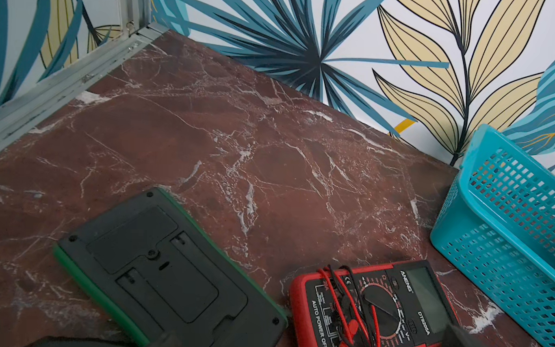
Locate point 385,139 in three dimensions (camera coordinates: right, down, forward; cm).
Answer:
(20.9, -6.1, 50.7)

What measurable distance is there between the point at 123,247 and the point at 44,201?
0.309 ft

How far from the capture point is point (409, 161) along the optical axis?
1.607 feet

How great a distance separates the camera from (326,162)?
411 mm

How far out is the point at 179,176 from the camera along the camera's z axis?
318mm

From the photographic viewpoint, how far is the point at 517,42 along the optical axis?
0.404 metres

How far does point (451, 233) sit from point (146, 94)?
17.05 inches

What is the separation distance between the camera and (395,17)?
1.403 ft

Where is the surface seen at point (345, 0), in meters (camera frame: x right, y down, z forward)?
(0.109, -0.255, 0.431)

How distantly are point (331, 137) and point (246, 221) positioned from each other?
0.220 metres

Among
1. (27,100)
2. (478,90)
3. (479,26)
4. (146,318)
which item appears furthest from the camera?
(478,90)

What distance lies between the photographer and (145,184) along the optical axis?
0.300 metres

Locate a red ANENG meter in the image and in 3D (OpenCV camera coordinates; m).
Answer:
[388,310], at (0.108, 0.124, 0.249)

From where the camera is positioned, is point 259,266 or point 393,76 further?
point 393,76

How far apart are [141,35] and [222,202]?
1.059ft

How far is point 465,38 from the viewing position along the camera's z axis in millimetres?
420

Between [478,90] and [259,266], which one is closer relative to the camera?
[259,266]

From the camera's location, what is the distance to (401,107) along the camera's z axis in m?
0.515
